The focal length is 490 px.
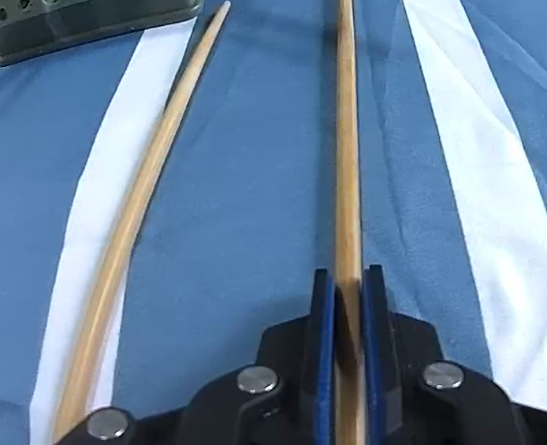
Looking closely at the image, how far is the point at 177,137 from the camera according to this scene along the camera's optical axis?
18.0 cm

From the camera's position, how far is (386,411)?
0.07 metres

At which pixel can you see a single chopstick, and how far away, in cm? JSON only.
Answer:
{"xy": [348, 126], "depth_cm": 16.3}

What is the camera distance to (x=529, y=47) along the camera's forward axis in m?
0.18

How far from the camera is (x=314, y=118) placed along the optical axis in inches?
6.82

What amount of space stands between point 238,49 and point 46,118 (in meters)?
0.10

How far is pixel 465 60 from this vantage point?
0.587 ft

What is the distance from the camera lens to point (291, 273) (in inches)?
5.53

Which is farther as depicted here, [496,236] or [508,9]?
[508,9]

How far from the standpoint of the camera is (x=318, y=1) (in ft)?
0.71

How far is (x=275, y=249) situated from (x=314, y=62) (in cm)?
8.8

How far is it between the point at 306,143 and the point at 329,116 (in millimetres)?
16

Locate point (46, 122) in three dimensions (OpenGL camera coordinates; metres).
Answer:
(-0.106, 0.042, -0.203)

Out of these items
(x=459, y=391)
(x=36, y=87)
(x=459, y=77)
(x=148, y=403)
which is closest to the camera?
(x=459, y=391)

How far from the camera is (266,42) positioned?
206 millimetres

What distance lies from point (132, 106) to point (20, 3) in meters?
0.10

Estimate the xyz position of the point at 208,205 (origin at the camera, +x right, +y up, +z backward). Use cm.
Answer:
(-2.2, 0.5, -16.0)

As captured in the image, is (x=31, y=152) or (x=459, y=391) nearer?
(x=459, y=391)
